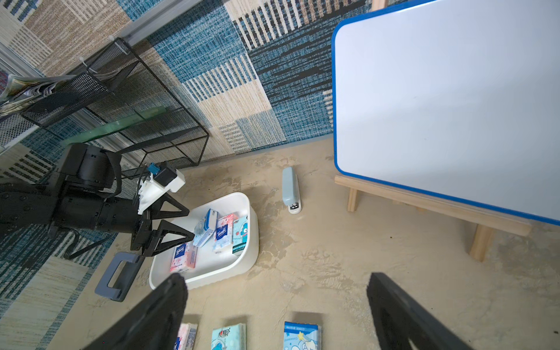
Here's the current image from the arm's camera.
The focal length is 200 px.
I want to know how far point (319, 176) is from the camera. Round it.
19 inches
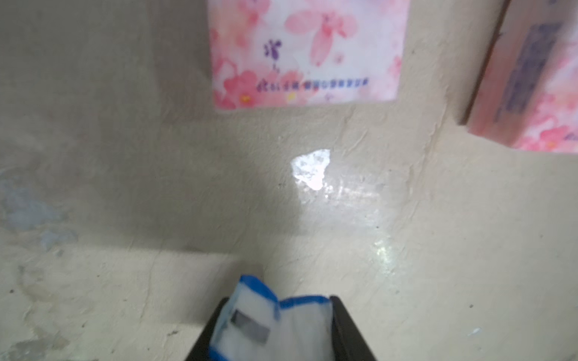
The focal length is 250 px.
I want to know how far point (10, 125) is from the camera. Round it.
3 inches
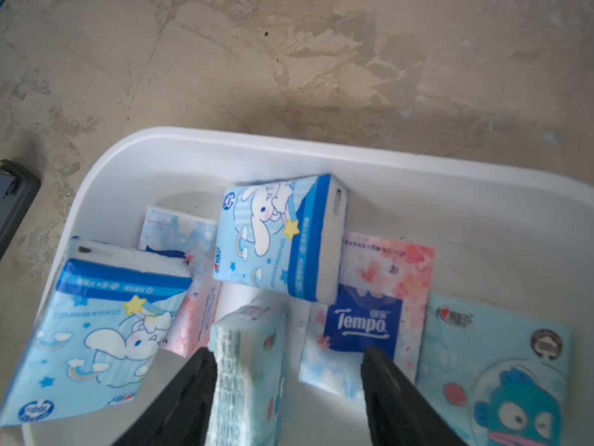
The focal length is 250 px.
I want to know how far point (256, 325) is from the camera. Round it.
5 inches
